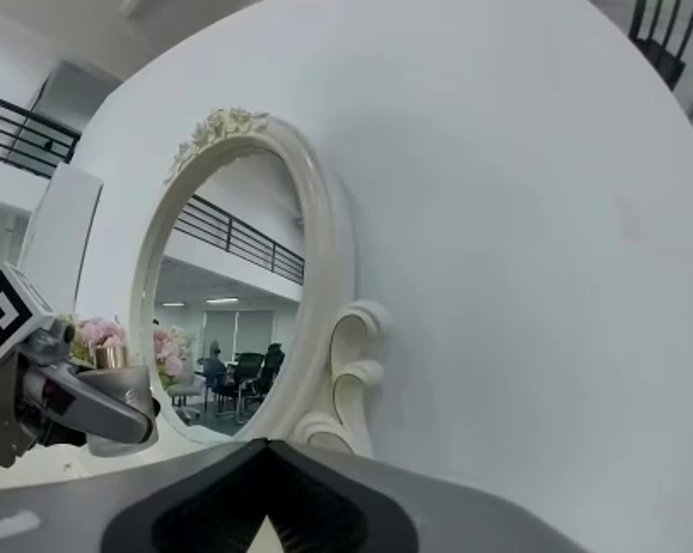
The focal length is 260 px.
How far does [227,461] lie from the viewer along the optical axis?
7.0cm

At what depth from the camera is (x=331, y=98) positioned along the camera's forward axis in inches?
16.68

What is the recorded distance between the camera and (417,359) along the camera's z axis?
0.285 metres

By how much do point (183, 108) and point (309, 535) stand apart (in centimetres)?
100.5

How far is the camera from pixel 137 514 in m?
0.032

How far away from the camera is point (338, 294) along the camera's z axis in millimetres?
284

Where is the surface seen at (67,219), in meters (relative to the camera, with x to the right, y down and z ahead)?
(-1.219, -0.333, 0.744)

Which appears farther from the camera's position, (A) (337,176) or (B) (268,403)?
(A) (337,176)

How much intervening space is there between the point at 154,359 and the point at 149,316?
10.5 centimetres

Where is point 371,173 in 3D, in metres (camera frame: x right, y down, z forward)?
(0.037, -0.141, 0.362)

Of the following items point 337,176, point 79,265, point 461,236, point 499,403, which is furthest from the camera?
point 79,265

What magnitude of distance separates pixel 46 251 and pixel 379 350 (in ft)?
4.436

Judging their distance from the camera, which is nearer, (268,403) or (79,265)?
(268,403)

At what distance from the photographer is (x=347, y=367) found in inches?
10.26

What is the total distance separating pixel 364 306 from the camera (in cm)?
27.4

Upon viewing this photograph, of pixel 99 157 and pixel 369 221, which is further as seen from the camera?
pixel 99 157

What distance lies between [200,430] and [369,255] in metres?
0.393

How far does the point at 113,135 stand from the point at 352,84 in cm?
157.0

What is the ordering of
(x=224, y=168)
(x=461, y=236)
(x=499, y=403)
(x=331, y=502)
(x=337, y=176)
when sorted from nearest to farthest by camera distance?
(x=331, y=502) → (x=499, y=403) → (x=461, y=236) → (x=337, y=176) → (x=224, y=168)

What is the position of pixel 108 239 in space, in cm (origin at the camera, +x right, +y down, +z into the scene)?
(-85.2, -17.6, 69.9)

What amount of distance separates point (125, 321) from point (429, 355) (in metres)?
0.601

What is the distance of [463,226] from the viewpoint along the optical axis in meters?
0.310

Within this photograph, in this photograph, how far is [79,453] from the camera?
0.278m
